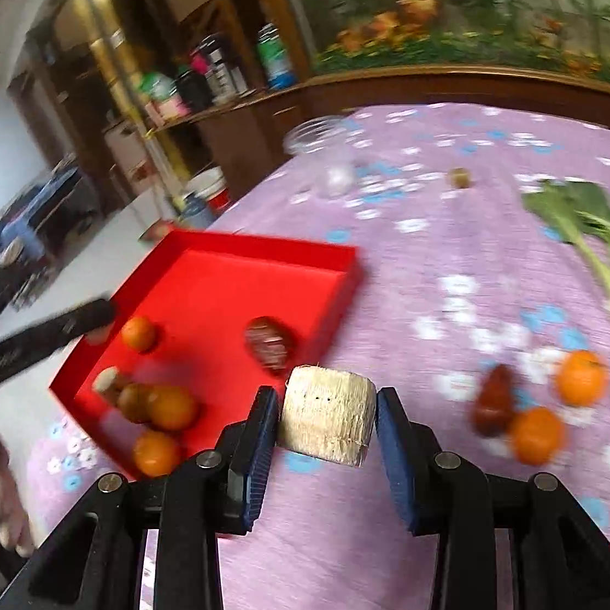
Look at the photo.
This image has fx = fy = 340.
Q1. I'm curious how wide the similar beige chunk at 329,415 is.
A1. Roughly 32 millimetres

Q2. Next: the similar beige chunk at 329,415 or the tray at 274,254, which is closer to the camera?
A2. The similar beige chunk

